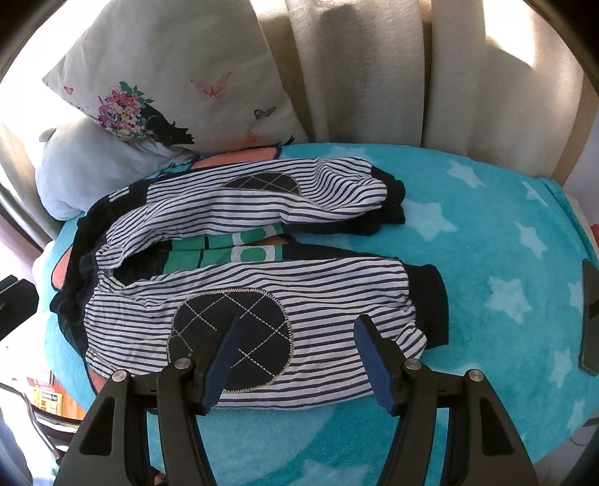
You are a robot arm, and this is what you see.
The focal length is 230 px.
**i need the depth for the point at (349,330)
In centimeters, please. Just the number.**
15.1

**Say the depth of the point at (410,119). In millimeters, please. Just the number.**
232

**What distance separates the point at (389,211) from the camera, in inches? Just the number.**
7.7

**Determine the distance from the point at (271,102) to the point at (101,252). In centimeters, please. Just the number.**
29.3

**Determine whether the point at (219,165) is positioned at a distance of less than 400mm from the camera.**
Yes.

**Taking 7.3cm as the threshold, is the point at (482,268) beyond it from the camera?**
Yes.

